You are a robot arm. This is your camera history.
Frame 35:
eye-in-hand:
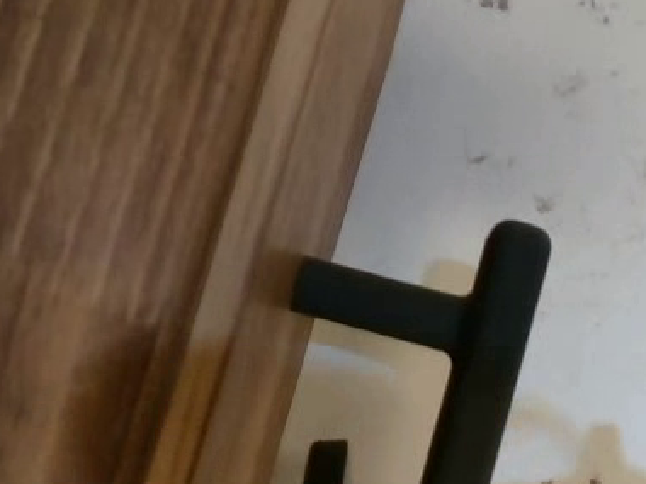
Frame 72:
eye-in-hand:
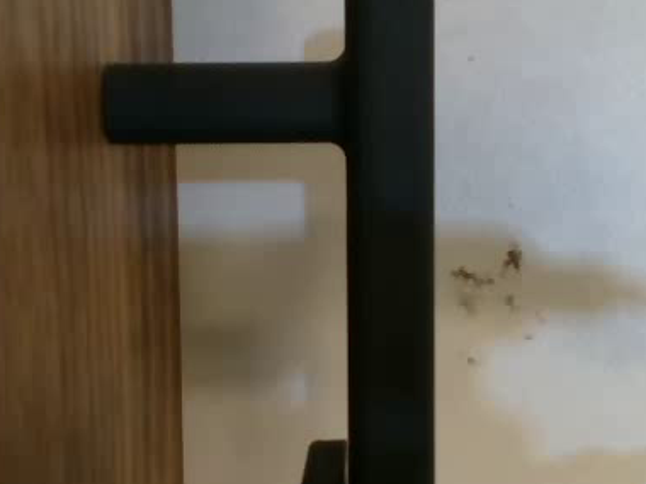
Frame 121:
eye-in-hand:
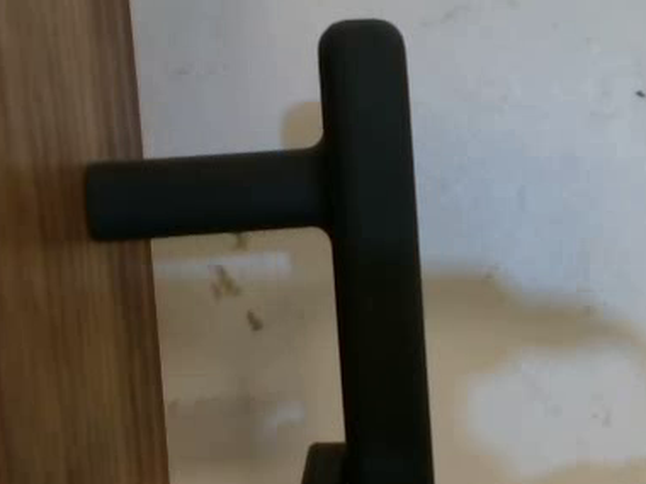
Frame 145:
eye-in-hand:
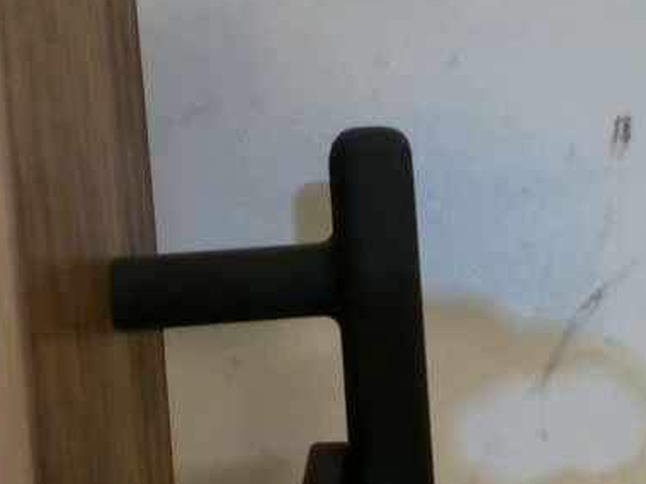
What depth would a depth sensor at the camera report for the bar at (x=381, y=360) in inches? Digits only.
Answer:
6.9
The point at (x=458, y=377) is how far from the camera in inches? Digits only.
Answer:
10.0
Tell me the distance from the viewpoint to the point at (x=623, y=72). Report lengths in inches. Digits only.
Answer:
10.1
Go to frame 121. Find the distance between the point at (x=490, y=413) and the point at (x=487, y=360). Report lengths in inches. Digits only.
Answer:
0.5
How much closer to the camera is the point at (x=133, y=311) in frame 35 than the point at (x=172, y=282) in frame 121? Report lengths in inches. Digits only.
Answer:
2.9
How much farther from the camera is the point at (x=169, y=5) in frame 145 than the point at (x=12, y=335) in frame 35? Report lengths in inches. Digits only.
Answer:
3.3
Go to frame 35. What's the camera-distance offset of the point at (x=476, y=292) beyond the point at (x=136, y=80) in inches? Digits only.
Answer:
2.3
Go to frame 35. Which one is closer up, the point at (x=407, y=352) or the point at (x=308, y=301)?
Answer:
point at (x=308, y=301)
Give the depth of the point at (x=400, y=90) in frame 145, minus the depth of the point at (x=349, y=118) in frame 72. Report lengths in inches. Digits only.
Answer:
3.4
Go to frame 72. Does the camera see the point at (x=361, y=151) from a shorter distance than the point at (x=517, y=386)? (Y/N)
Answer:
Y.
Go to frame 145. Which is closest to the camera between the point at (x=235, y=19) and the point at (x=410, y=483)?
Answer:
point at (x=410, y=483)
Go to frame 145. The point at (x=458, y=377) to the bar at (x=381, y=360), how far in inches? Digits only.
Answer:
3.3
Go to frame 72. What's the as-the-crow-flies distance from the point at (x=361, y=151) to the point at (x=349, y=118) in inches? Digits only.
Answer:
0.3
